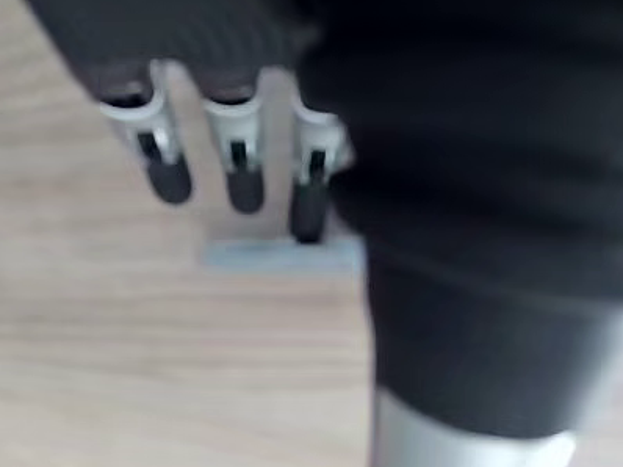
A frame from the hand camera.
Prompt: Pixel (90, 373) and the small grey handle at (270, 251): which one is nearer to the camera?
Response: the small grey handle at (270, 251)

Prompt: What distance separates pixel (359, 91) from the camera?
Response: about 0.052 metres

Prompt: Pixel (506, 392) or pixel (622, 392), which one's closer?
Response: pixel (506, 392)

